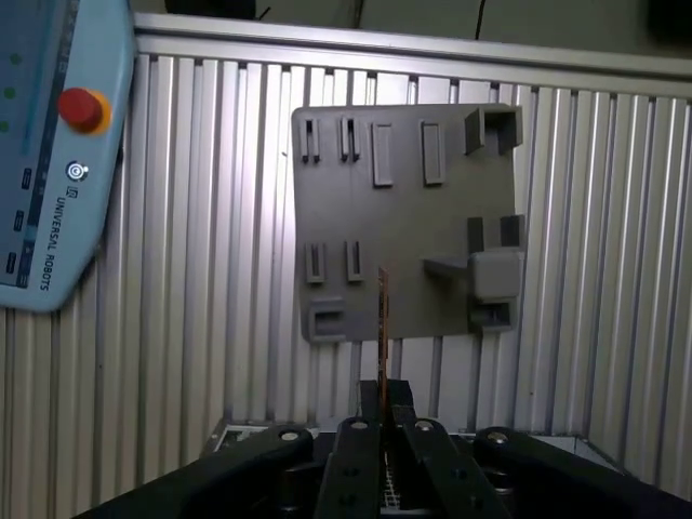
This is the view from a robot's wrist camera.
> What's the camera's distance to the surface at (268,444), in centimeters?
10.6 centimeters.
> Which object has the greater depth, the surface at (229,469) or the surface at (470,82)?
The surface at (470,82) is the farther one.
> How much depth separates the surface at (341,475) from the surface at (583,367), in centimeters?
Roughly 33.3 centimeters.
> Which one is more in the foreground, the surface at (647,23) or the surface at (398,302)?
The surface at (398,302), by the look of it.
